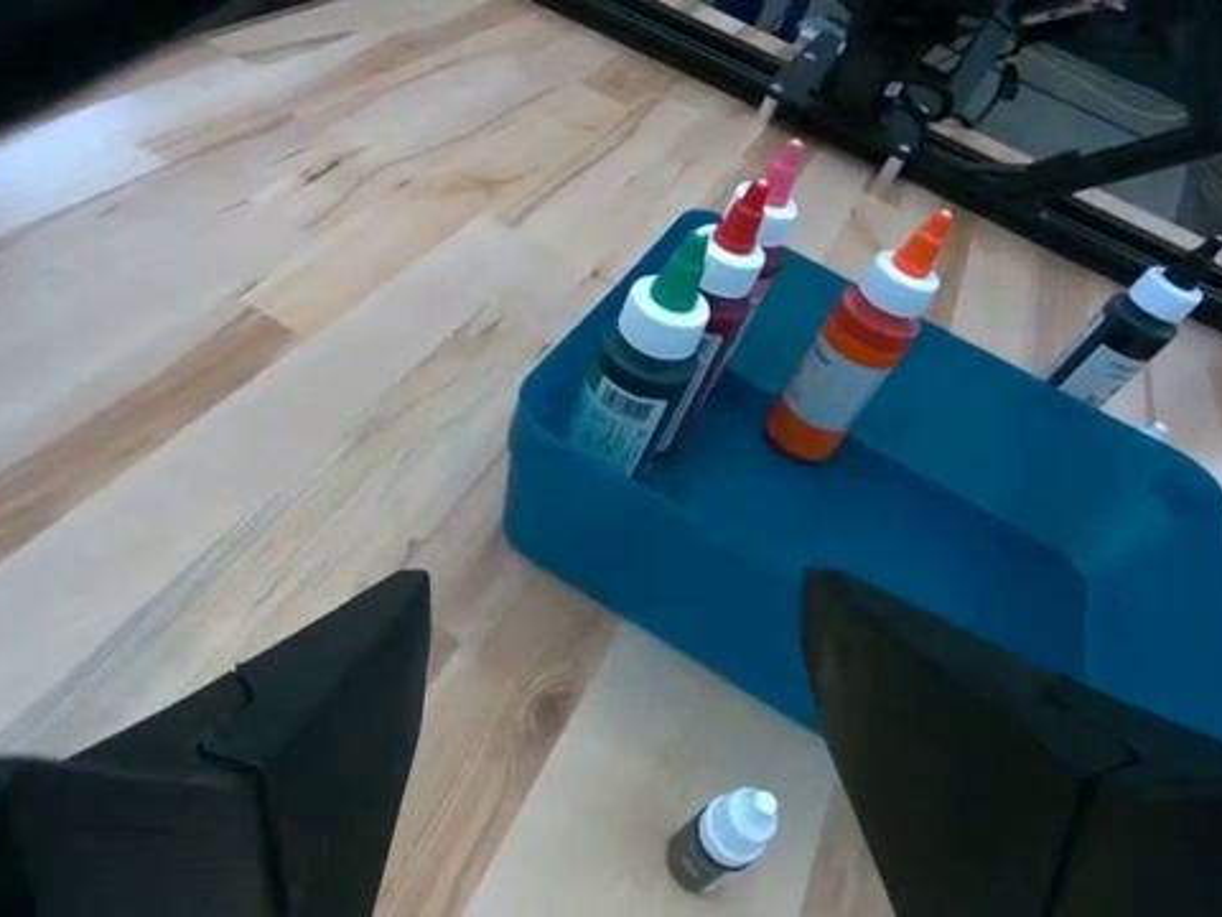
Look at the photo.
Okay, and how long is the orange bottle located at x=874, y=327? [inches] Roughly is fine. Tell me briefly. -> 5 inches or so.
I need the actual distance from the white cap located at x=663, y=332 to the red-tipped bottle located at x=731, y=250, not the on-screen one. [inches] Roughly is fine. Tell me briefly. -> My estimate is 2 inches.
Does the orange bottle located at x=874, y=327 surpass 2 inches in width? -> no
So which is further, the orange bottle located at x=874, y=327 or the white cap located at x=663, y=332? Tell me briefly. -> The orange bottle is further away.
